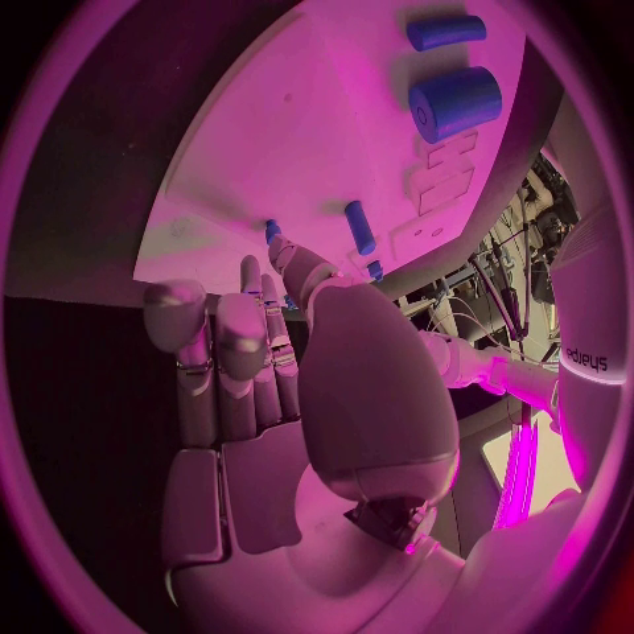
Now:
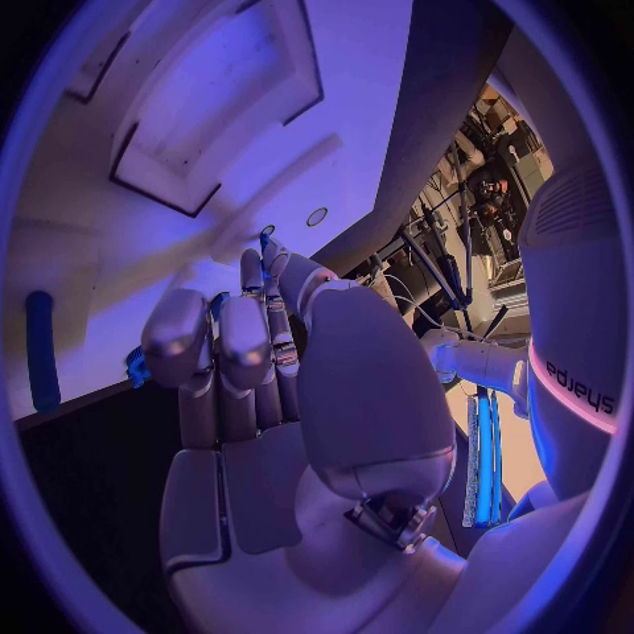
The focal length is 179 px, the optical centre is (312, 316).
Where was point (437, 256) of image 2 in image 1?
[502, 289]
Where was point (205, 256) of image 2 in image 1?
[389, 235]
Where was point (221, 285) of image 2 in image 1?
[379, 256]
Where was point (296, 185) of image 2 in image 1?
[437, 215]
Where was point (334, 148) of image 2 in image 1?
[455, 202]
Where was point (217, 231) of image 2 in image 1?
[401, 224]
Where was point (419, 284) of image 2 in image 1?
[481, 317]
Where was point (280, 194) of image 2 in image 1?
[431, 217]
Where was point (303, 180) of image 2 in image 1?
[440, 213]
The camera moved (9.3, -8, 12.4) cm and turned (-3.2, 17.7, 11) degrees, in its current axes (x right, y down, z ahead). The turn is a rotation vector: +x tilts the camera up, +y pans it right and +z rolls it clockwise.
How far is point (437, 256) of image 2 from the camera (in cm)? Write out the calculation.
Match in image 1: (502, 289)
Lens distortion: too large to triangulate
Depth ≈ 65.5 cm
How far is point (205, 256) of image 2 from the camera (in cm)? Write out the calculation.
Match in image 1: (389, 235)
Lens distortion: too large to triangulate
Depth ≈ 11.5 cm
